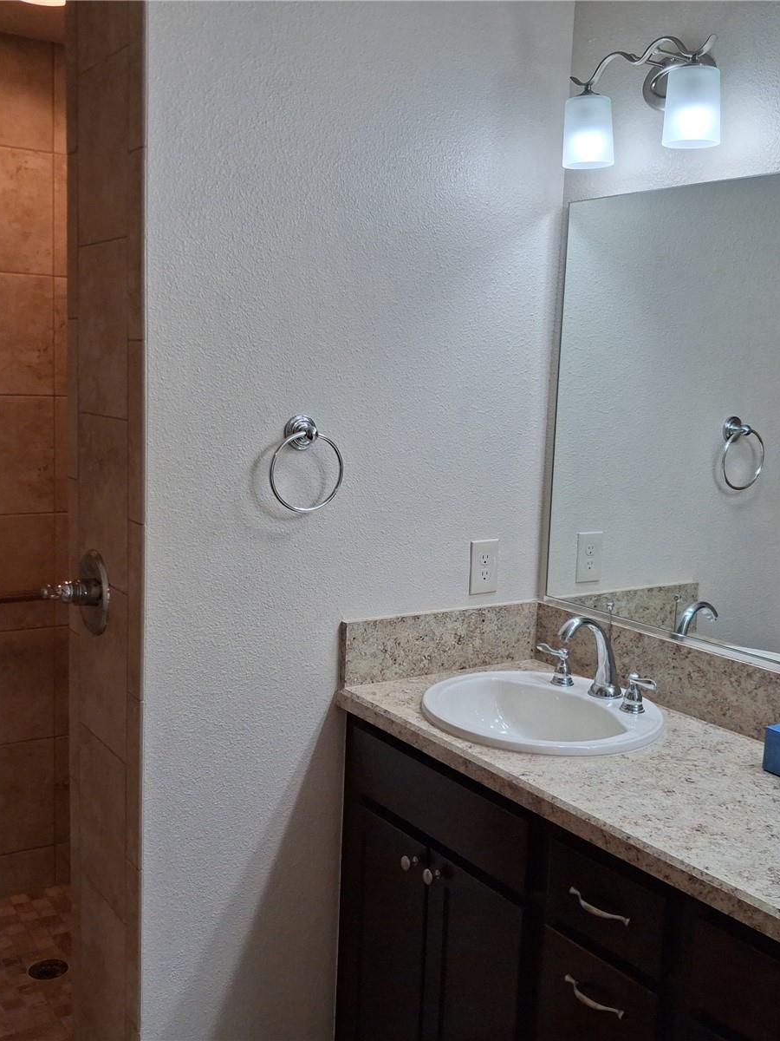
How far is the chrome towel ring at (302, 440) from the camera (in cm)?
212.3
